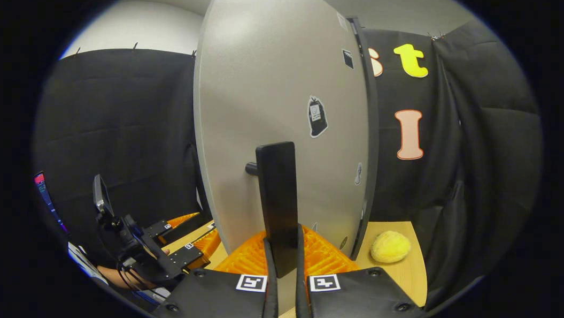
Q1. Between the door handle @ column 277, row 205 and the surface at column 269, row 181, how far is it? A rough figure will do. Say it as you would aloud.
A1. two centimetres

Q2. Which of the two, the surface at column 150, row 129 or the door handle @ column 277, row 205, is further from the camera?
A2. the surface at column 150, row 129

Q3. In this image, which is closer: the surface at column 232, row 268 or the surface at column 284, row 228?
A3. the surface at column 232, row 268

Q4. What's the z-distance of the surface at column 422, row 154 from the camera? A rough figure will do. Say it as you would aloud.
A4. sixty-seven centimetres

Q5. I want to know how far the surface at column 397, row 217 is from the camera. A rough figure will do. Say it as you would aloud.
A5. seventy-nine centimetres

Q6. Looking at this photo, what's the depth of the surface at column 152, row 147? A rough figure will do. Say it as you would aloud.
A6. seventy-one centimetres

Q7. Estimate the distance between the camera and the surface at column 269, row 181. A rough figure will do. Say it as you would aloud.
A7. ten centimetres

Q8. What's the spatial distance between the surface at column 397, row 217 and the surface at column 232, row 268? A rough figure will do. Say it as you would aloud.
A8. one hundred six centimetres

